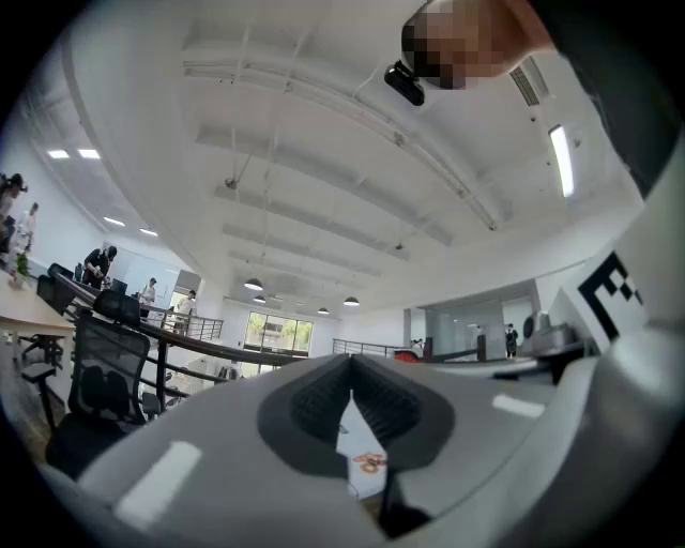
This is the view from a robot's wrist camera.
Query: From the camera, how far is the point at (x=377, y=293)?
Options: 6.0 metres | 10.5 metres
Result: 6.0 metres
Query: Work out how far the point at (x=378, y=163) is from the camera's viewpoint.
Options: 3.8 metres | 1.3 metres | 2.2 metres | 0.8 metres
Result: 2.2 metres
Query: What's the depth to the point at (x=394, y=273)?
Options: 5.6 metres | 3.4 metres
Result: 5.6 metres
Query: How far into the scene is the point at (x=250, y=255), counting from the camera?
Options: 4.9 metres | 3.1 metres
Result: 4.9 metres
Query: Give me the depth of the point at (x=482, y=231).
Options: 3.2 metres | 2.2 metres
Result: 3.2 metres
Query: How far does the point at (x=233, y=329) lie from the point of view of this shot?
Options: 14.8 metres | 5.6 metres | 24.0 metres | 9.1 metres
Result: 5.6 metres
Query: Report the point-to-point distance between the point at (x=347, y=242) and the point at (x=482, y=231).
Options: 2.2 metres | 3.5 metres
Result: 3.5 metres
